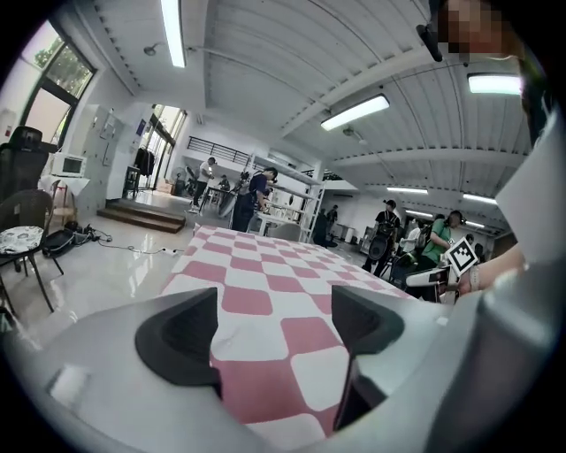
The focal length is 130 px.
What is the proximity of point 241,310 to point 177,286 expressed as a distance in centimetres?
11.3

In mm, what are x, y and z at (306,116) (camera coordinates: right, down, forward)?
(533, -1994, 2091)

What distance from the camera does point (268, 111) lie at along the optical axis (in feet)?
7.869

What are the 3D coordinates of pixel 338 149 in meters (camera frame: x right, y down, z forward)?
(1.618, -1.971, 3.145)

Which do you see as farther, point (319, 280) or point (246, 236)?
point (246, 236)

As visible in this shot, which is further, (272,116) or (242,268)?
(272,116)

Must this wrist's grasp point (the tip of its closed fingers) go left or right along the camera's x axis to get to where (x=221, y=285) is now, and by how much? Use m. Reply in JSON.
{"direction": "left", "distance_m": 0.112}

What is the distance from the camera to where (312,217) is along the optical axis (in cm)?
384.7

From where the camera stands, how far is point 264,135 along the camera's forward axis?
3088 millimetres

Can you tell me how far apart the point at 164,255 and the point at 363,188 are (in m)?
6.298

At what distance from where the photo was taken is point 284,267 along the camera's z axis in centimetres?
38.2

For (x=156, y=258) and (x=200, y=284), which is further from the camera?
(x=156, y=258)

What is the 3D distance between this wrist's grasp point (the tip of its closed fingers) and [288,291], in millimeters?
182

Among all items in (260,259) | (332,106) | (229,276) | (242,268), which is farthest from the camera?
(332,106)

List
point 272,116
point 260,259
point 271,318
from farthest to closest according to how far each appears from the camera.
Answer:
point 272,116 > point 260,259 > point 271,318

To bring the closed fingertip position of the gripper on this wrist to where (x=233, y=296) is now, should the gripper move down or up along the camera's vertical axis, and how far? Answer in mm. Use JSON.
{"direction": "down", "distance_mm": 74}

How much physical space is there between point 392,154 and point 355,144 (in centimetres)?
87.6

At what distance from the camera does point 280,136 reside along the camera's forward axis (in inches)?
120.35

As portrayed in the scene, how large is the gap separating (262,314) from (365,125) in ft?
10.199

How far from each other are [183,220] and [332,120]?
341.2 centimetres

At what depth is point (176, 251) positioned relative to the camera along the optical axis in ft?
5.133

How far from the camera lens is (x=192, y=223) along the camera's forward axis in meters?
2.681

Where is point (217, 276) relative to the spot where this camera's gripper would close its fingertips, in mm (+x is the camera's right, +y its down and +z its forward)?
(-129, 56, 134)

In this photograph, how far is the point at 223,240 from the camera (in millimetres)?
455

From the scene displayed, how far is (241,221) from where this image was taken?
6.793 feet

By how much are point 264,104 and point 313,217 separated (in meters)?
3.081

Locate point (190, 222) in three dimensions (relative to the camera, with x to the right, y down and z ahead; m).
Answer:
(-1.955, 0.006, 2.673)
